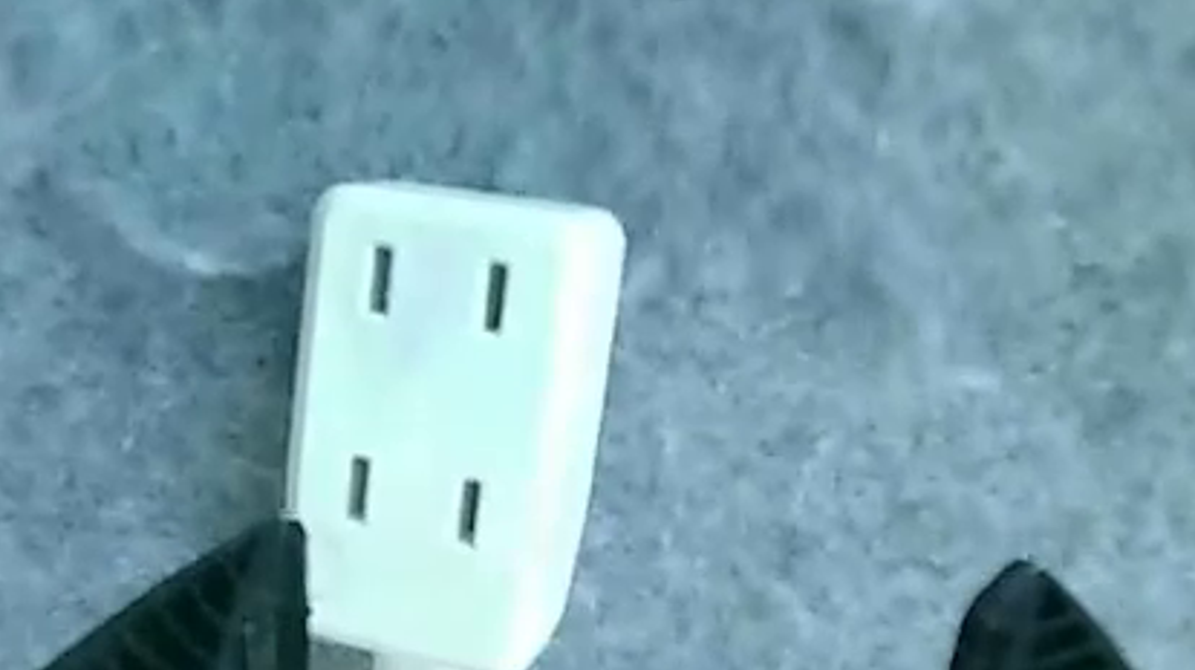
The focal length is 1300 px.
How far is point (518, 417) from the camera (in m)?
0.130
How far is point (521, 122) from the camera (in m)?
0.143
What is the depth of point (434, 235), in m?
0.130
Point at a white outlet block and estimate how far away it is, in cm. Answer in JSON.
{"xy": [454, 420], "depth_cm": 13.2}
